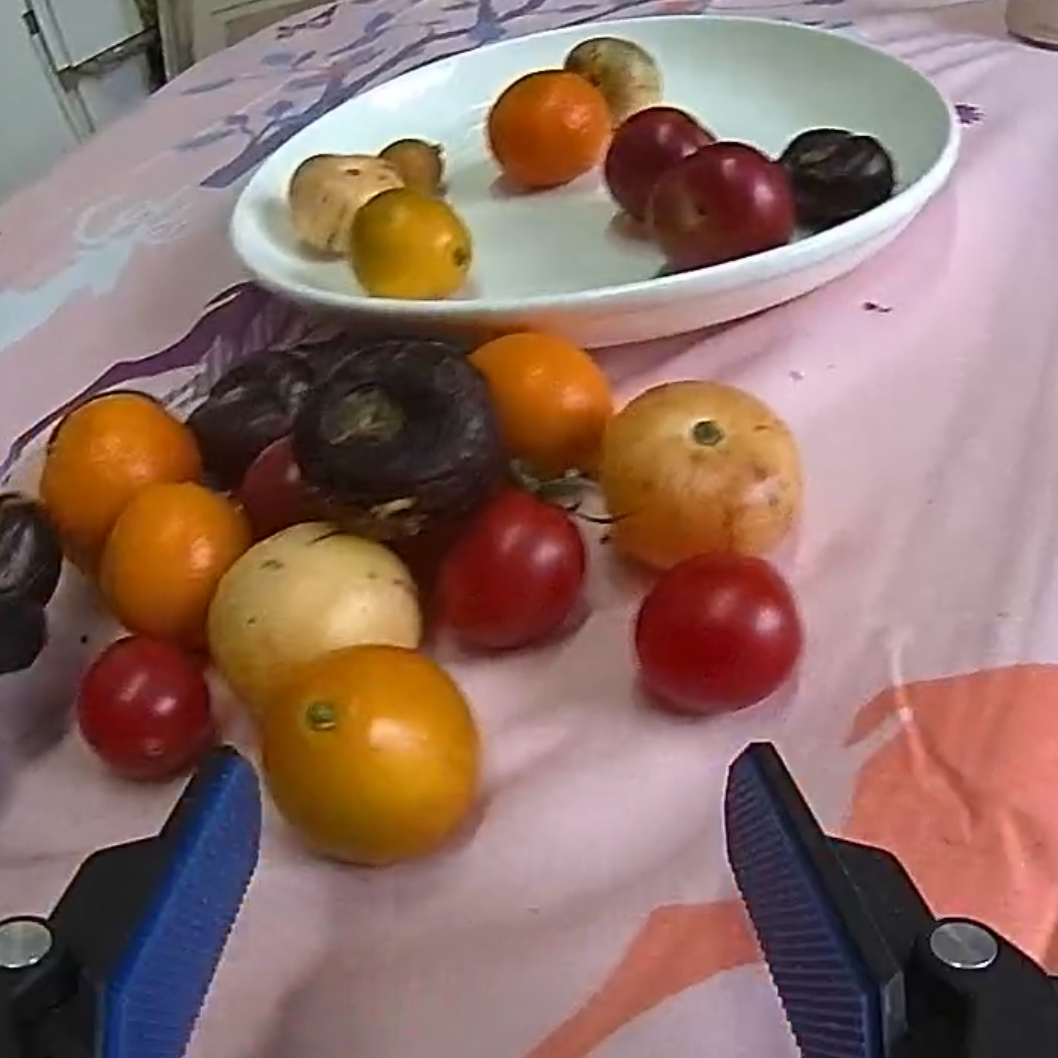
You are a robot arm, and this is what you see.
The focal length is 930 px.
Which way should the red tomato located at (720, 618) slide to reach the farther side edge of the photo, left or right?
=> left
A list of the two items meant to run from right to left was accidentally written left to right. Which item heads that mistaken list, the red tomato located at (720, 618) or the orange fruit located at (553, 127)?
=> the orange fruit
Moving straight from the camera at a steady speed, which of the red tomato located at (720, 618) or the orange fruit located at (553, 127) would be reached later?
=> the orange fruit
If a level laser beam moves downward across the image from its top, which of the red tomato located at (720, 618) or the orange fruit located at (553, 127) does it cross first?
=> the orange fruit
